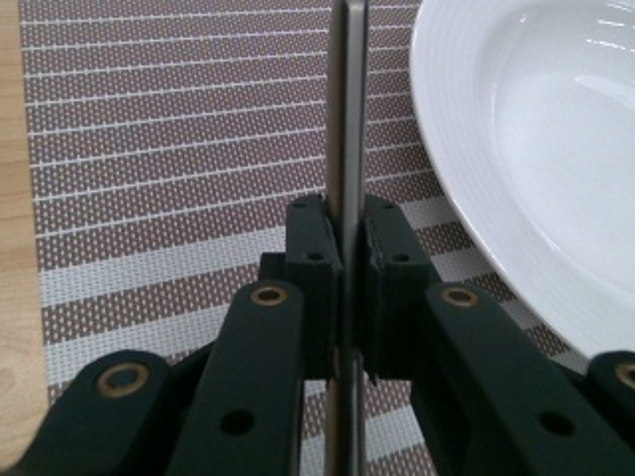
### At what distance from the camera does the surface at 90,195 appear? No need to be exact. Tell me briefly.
In this image, the depth of the surface at 90,195 is roughly 14 cm.

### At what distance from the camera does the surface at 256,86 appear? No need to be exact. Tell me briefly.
In this image, the depth of the surface at 256,86 is roughly 17 cm.

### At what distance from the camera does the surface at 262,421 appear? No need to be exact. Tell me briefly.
In this image, the depth of the surface at 262,421 is roughly 5 cm.

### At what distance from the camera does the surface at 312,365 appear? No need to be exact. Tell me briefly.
In this image, the depth of the surface at 312,365 is roughly 8 cm.

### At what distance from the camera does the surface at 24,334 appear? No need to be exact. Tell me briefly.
In this image, the depth of the surface at 24,334 is roughly 12 cm.

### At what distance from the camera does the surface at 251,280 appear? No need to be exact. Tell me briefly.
In this image, the depth of the surface at 251,280 is roughly 14 cm.

